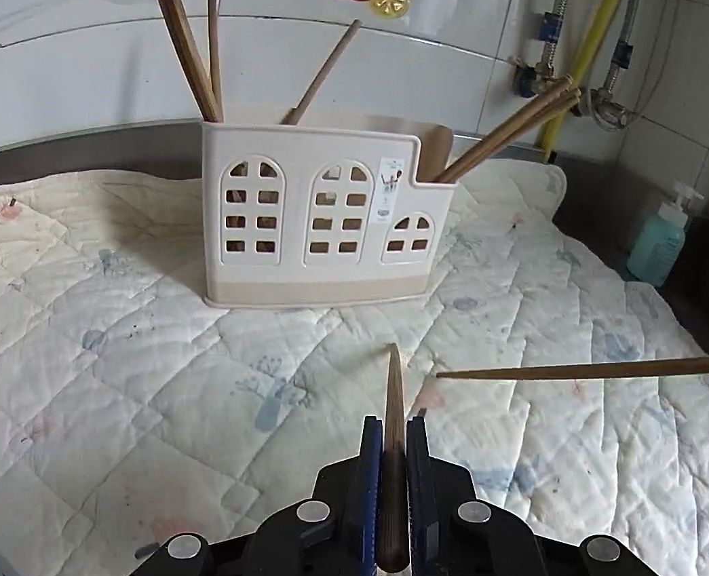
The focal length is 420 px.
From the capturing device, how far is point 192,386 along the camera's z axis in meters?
0.245

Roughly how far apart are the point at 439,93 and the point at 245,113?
0.267 metres

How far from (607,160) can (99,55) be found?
75.0cm

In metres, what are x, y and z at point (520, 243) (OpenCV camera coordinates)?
(0.211, -0.060, 0.505)

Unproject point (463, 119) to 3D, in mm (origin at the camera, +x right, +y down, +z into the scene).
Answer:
(134, -218, 492)

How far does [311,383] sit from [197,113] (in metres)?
0.301

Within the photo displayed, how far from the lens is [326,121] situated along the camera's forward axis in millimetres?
314

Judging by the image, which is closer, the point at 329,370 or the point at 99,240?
the point at 329,370

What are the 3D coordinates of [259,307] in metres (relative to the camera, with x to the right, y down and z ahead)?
(-0.075, 0.015, 0.322)

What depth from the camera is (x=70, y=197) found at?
0.336m

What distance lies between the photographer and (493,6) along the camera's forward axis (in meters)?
0.405

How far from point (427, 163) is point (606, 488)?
0.285 metres

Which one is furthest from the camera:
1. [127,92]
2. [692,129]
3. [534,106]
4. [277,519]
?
[692,129]

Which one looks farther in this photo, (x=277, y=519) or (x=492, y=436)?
(x=492, y=436)

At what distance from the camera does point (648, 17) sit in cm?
45.6

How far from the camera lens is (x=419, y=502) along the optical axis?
0.078 m

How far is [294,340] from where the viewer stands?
0.294 m

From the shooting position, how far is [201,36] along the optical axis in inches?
13.31

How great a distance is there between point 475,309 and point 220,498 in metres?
0.266

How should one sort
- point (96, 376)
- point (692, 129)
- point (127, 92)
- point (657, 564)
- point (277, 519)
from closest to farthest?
point (277, 519) < point (657, 564) < point (96, 376) < point (127, 92) < point (692, 129)

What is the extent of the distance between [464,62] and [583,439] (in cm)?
43.1

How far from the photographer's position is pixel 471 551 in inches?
2.57

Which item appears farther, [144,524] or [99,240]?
[99,240]
